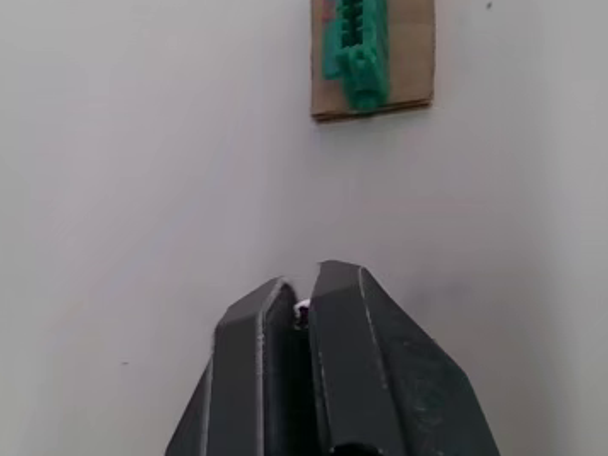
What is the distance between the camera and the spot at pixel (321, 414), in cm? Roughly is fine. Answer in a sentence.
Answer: That's 7 cm.
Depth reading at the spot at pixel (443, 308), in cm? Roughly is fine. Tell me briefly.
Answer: Approximately 11 cm.
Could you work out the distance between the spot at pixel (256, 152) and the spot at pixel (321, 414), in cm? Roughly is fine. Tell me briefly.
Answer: approx 8 cm
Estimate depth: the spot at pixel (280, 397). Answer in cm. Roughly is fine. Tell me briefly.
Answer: Approximately 7 cm.
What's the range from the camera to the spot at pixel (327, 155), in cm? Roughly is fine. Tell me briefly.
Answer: Maybe 13 cm.
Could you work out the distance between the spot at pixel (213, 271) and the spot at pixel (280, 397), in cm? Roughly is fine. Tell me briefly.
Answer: About 6 cm apart.
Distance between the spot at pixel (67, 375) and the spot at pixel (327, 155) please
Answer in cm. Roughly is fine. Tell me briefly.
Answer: approx 7 cm
